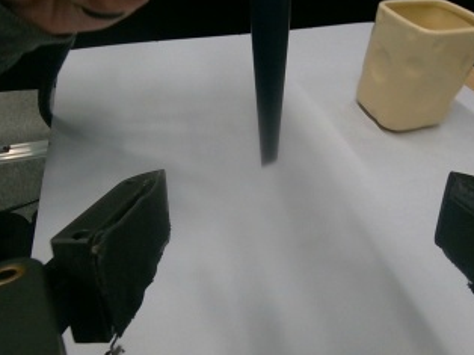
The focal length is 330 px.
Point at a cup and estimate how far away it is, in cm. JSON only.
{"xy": [429, 35], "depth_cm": 27.3}
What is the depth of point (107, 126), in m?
0.341
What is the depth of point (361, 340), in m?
0.202
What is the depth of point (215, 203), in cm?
27.5
